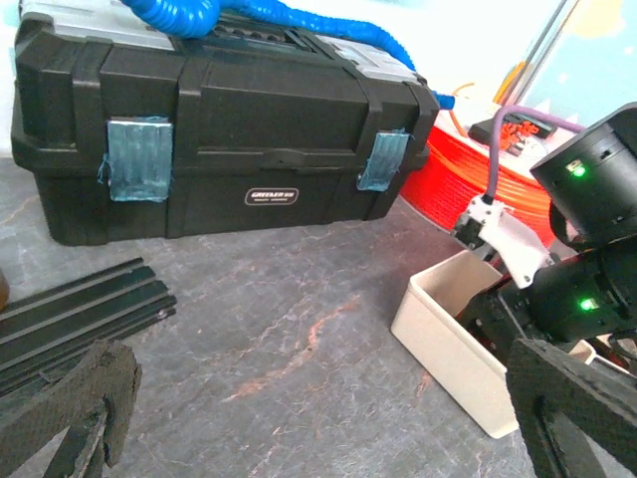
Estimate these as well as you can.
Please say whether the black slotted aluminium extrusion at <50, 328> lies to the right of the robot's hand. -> nope
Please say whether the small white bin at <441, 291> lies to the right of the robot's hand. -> yep
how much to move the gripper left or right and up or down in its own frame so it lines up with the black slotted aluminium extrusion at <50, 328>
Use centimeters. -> 19.9cm to the left / 10.2cm down
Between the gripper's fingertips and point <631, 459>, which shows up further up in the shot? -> the gripper's fingertips
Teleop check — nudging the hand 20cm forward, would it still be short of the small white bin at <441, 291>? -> yep
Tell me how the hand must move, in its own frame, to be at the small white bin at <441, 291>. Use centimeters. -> 11.8cm to the right / 14.8cm down / 27.3cm forward
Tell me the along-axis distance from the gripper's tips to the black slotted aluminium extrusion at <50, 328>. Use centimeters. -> ~14.8cm
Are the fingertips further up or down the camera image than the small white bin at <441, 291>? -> down
